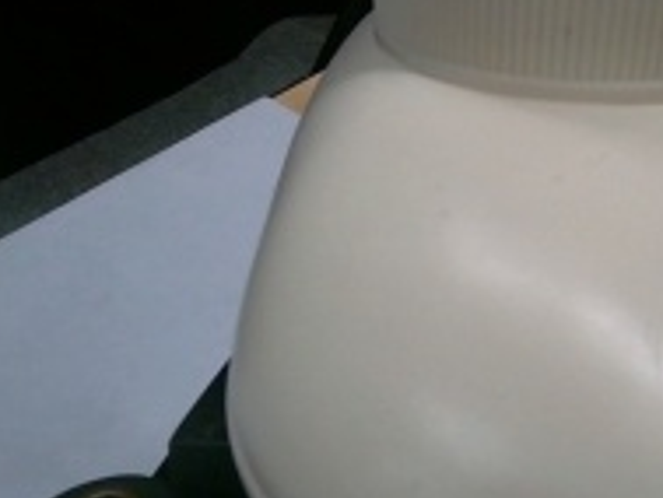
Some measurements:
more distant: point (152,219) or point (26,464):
point (152,219)
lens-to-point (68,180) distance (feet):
5.2
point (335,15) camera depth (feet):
5.8
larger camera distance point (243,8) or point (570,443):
point (243,8)
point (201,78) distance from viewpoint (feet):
5.7
